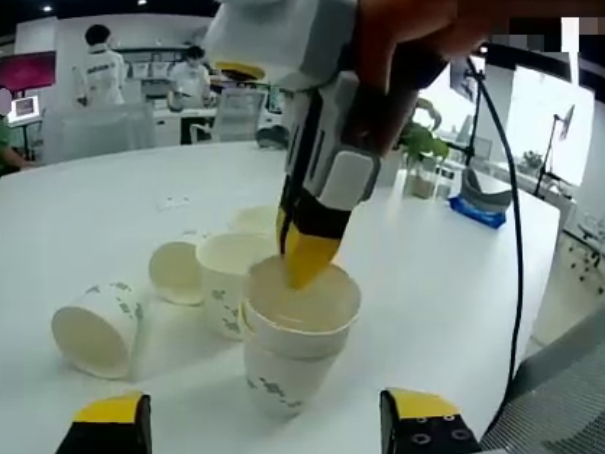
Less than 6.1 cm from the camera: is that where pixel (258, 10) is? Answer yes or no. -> no
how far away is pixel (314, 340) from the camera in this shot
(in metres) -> 0.157
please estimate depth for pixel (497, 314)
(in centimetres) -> 36.4
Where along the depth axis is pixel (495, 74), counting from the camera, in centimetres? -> 421.2
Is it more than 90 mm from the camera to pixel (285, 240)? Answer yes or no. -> yes
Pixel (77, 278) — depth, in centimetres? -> 30.3
